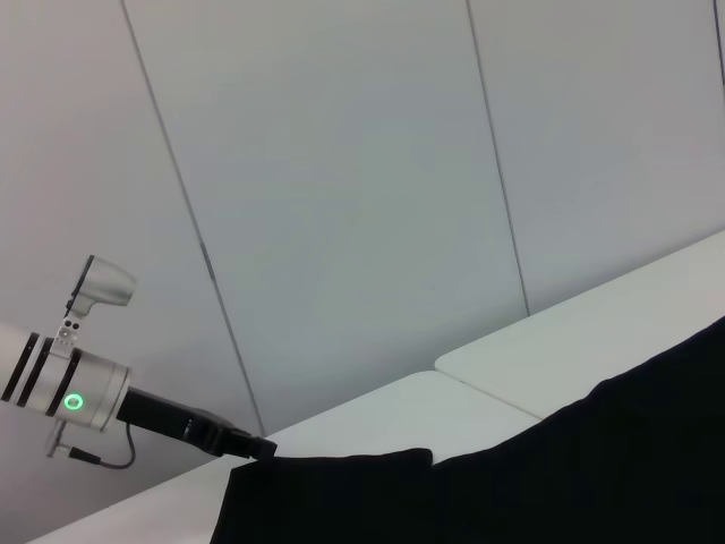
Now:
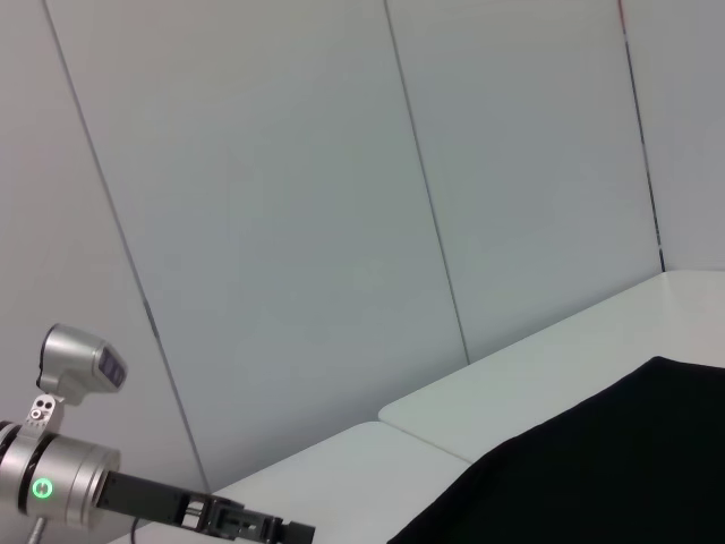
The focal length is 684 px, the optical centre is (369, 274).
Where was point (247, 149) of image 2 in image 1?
[306, 86]
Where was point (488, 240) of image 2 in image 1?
[555, 188]
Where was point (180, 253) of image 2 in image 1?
[237, 194]
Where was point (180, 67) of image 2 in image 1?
out of view
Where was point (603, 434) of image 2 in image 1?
[677, 393]
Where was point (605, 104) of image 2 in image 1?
[688, 43]
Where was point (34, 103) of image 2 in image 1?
[91, 35]
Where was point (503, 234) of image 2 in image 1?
[571, 181]
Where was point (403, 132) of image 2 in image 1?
[469, 70]
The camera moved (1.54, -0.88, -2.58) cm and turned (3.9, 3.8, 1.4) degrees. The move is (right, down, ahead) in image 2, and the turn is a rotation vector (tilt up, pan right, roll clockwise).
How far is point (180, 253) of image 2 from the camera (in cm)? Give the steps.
In image 1: (237, 194)
Lens distortion: small
With the camera's turn undone = (237, 194) rotated by (-3.9, -3.8, -1.4) degrees = (189, 244)
Parallax in x = 189 − 180 = 9 px, too small to triangulate
Depth by eye ≈ 80.0 cm
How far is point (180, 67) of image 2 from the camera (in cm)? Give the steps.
In image 1: out of view, so can't triangulate
Depth by eye ≈ 77.1 cm
